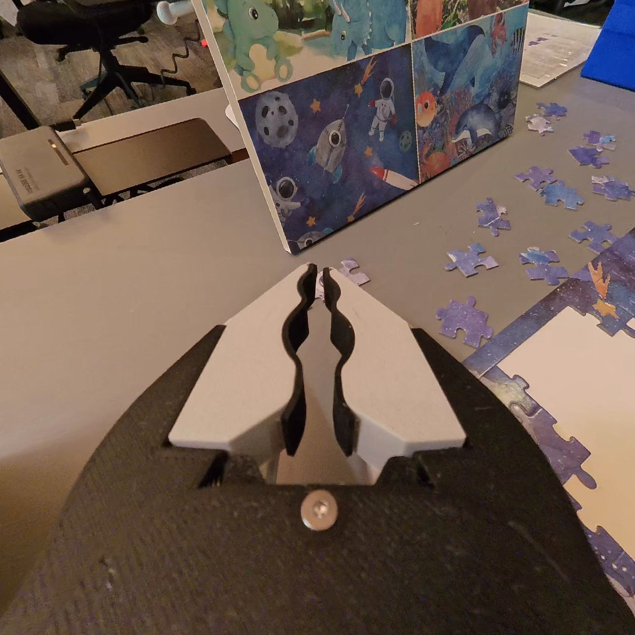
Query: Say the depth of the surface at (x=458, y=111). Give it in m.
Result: 0.275 metres
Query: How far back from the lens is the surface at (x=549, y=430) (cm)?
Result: 17.8 centimetres
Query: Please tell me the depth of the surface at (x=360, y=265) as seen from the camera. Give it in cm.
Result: 24.5 centimetres
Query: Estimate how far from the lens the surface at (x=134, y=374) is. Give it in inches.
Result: 8.1 inches
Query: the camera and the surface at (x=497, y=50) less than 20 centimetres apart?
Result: no
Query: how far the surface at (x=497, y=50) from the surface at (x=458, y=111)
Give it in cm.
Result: 6.4 centimetres
